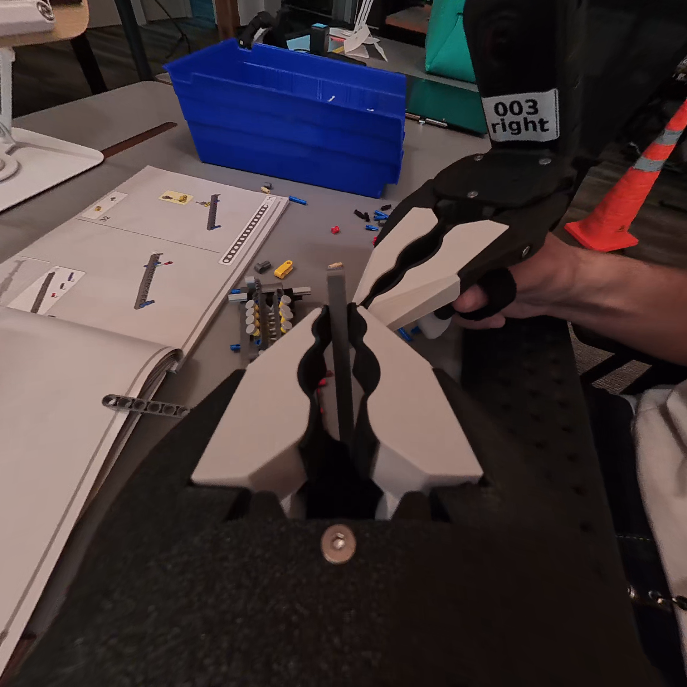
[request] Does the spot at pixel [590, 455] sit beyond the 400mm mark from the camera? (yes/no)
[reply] No
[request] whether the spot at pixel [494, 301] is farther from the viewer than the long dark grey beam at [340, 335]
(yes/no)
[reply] Yes
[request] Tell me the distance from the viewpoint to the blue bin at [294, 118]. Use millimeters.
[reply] Roughly 349mm
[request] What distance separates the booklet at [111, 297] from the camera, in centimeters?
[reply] Roughly 25cm
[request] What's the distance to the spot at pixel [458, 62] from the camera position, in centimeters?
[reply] Roughly 92cm
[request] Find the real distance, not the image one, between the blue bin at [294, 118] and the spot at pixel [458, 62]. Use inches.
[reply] Roughly 38in
